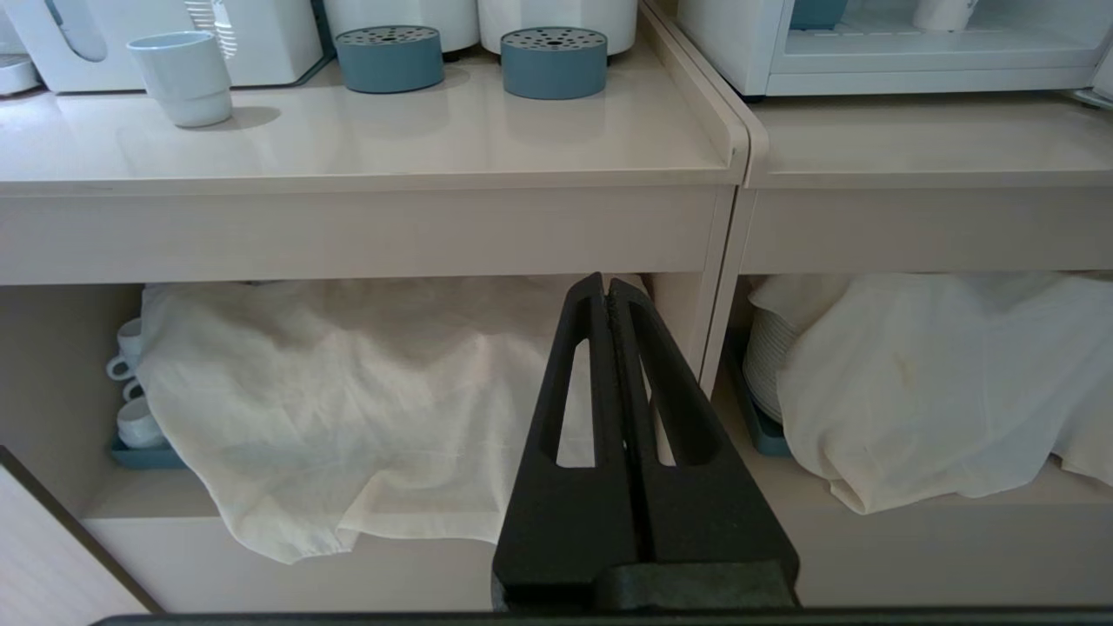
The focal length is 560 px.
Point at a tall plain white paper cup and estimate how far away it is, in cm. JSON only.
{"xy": [179, 57], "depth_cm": 51.5}
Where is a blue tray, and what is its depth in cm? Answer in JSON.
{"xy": [767, 431], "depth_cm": 84.2}
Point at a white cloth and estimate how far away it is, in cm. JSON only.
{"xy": [342, 389], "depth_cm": 74.8}
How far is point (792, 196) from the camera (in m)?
0.476
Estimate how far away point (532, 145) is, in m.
0.508
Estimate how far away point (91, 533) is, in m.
0.801
